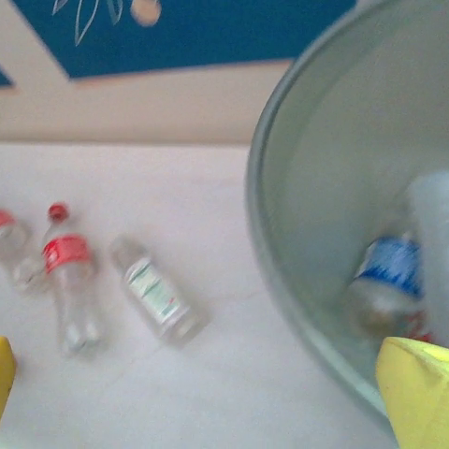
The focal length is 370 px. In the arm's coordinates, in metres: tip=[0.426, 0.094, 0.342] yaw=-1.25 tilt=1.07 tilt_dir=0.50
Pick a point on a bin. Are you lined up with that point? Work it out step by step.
Bin: at (267, 234)
Going straight down, the gripper lands at: (299, 432)
Offset right in the image ≈ 0.018 m, after correcting for the viewing angle (in raw pixels, the point is left of the landing spot)
Offset up in the image ≈ 0.059 m
Image right, in the arm's axes = (cos(yaw), sin(yaw)) = (cos(-1.25), sin(-1.25)) = (0.315, -0.949)
Image up, in the arm's axes = (-sin(yaw), cos(yaw)) = (0.949, 0.315)
Move = offset right × image right + offset up × image up = 0.018 × (0.315, -0.949) + 0.059 × (0.949, 0.315) = (0.062, 0.002) m
Target = tip + move = (0.426, 0.094) + (0.062, 0.002) = (0.488, 0.096) m
Distance to move = √(0.062² + 0.002²) = 0.062 m
Lined up (within 0.02 m)? 0.062 ≥ 0.02, so no
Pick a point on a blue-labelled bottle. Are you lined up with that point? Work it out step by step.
Blue-labelled bottle: at (388, 276)
Going straight down, the gripper lands at: (299, 432)
Offset right in the image ≈ 0.095 m
Offset up in the image ≈ 0.104 m
Image right, in the arm's axes = (cos(yaw), sin(yaw)) = (cos(-1.25), sin(-1.25)) = (0.315, -0.949)
Image up, in the arm's axes = (-sin(yaw), cos(yaw)) = (0.949, 0.315)
Move = offset right × image right + offset up × image up = 0.095 × (0.315, -0.949) + 0.104 × (0.949, 0.315) = (0.129, -0.057) m
Target = tip + move = (0.426, 0.094) + (0.129, -0.057) = (0.555, 0.037) m
Distance to move = √(0.129² + (-0.057)²) = 0.141 m
Lined up (within 0.02 m)? 0.141 ≥ 0.02, so no
